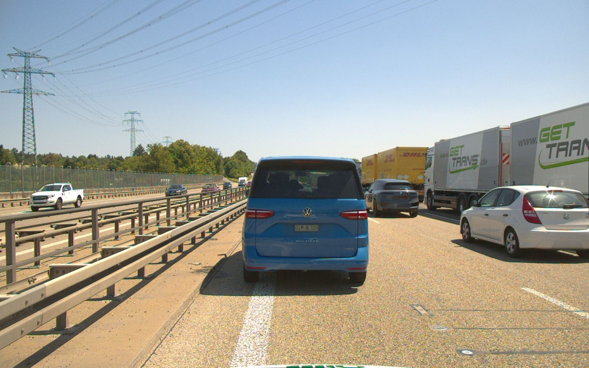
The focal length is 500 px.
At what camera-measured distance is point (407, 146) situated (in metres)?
37.7

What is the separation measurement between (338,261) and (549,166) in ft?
37.6

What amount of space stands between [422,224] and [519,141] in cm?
438

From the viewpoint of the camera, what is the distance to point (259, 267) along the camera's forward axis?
6.80 metres

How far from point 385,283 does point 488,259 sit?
374 centimetres

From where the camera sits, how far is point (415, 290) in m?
7.17

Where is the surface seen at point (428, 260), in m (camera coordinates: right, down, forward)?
(2.60, 1.52, 9.97)

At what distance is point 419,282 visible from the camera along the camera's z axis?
7.63 m

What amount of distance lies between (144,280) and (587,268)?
25.6 feet

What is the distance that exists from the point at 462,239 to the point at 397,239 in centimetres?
181

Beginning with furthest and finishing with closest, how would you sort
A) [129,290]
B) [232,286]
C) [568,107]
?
[568,107]
[232,286]
[129,290]

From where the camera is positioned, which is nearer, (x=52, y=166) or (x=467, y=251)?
(x=467, y=251)

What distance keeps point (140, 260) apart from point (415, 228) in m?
12.7

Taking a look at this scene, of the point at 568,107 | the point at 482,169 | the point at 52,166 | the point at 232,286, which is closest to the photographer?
the point at 232,286

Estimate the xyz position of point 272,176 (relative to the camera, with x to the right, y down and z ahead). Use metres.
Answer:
(-0.43, -0.07, 8.12)

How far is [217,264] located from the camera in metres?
8.84

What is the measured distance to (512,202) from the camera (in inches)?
451

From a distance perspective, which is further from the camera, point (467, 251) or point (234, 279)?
point (467, 251)

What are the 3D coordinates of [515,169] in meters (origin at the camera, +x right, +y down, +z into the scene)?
(7.76, -0.41, 17.81)

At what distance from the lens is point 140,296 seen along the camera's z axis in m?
6.28

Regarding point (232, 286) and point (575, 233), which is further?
point (575, 233)

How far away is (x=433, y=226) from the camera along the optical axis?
17.9 meters

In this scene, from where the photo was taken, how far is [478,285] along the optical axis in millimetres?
7525
